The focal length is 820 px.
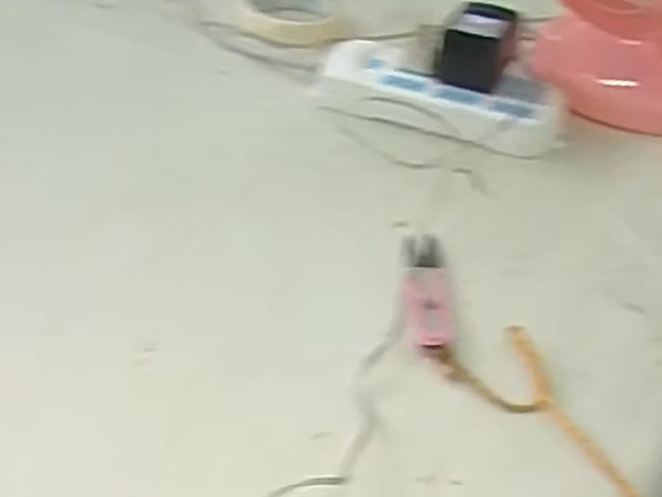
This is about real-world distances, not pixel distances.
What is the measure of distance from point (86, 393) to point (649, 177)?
1.325 ft

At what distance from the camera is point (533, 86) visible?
2.014 feet

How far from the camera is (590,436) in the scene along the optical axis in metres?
0.388

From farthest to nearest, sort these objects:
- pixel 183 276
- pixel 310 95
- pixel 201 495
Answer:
pixel 310 95 → pixel 183 276 → pixel 201 495

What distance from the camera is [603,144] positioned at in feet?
2.008

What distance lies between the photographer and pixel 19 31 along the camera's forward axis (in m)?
0.722

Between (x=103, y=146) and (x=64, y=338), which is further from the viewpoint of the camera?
(x=103, y=146)

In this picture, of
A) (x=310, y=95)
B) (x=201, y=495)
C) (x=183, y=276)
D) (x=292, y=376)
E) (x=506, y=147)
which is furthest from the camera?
(x=310, y=95)

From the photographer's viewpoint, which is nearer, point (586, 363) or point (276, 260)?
point (586, 363)

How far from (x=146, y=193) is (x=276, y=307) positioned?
5.51 inches

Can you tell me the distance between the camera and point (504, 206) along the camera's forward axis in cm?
54.0

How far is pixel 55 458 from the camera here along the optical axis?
0.377 metres

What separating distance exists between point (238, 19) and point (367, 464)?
1.553ft

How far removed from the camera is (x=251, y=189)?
0.548 m

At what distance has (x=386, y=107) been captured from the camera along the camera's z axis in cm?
57.2

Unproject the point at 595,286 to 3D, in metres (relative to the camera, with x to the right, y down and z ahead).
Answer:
(0.158, 0.023, 0.480)

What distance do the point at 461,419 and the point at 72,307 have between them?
0.713 ft

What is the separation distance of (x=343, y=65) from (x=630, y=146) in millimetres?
228

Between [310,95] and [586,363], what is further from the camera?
[310,95]

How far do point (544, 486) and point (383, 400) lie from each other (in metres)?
0.090

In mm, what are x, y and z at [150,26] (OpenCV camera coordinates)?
(-157, -194, 729)

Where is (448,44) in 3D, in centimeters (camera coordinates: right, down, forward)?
(8.7, -15.0, 59.9)

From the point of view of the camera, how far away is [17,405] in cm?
40.1
